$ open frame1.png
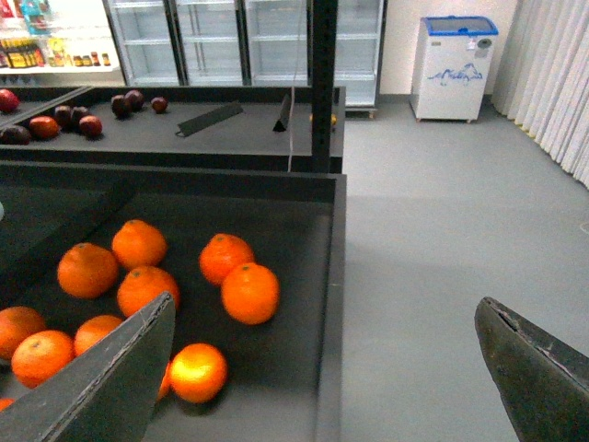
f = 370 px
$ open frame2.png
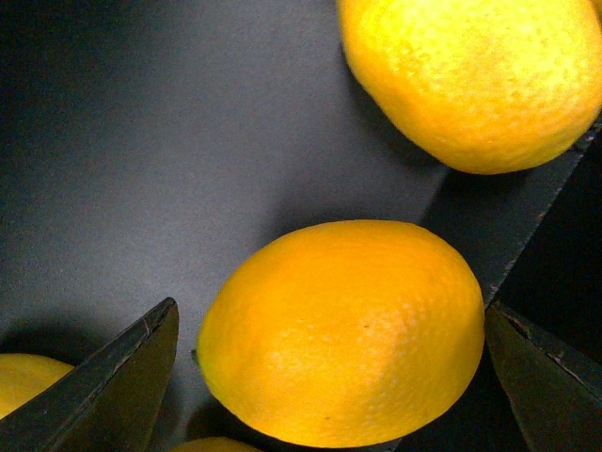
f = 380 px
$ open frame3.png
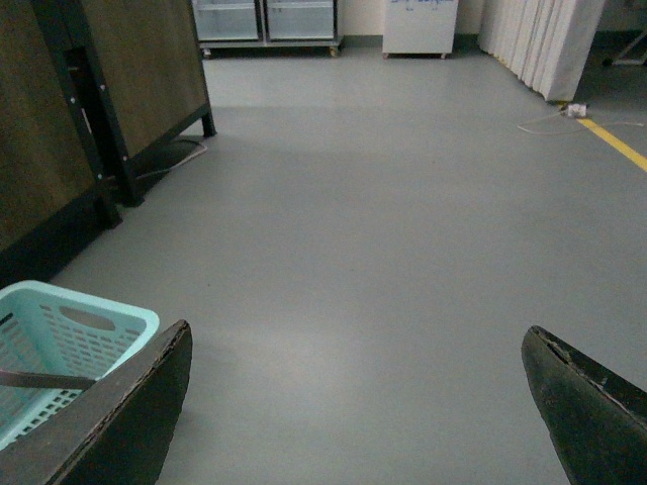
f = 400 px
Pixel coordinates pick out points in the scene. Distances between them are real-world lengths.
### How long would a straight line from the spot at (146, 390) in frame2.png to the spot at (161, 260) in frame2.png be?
~74 millimeters

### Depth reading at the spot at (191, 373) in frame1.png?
~472 millimeters

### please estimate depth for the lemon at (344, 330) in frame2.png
~87 millimeters

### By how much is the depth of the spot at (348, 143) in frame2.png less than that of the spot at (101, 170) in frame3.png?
931 millimeters

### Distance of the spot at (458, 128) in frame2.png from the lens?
~96 millimeters

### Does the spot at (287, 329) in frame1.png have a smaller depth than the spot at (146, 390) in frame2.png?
No

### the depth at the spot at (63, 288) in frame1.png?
~695 millimeters

